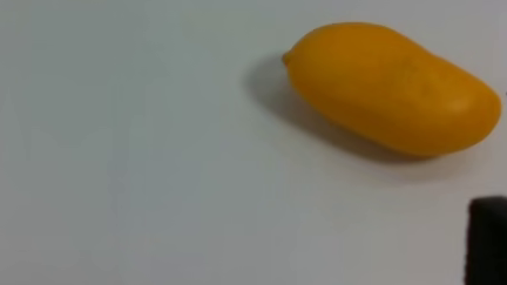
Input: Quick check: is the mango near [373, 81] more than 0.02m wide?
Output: Yes
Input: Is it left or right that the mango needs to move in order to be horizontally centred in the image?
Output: Left
